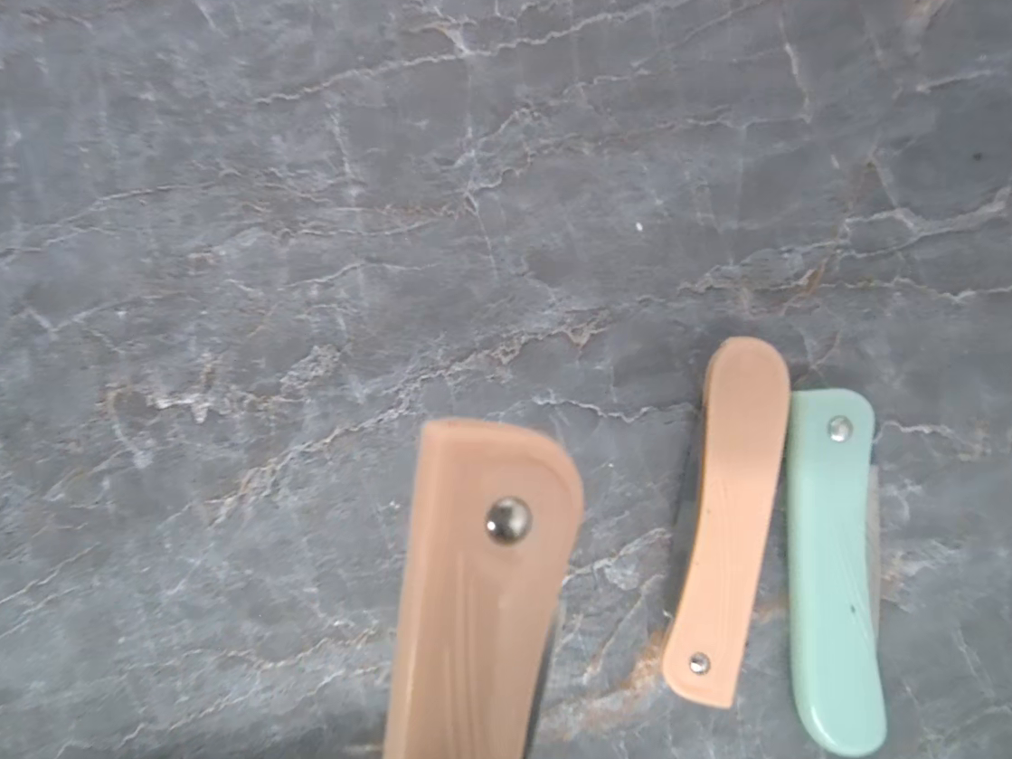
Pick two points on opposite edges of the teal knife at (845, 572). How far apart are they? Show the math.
Real size ≈ 2.7 cm
Opposite edges: (789, 574), (878, 571)
Apparent size = sqrt((878 - 789)^2 + (574 - 571)^2) = 89 px
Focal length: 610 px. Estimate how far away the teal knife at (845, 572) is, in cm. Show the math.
Depth = focal length * real size / apparent size = 610 * 2.7 / 89 = 18.5 cm
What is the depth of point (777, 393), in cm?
17.4
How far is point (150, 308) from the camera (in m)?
0.204
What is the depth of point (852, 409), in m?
0.173
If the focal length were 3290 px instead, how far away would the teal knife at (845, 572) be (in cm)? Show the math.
Depth = focal length * real size / apparent size = 3290 * 2.7 / 89 = 99.8 cm
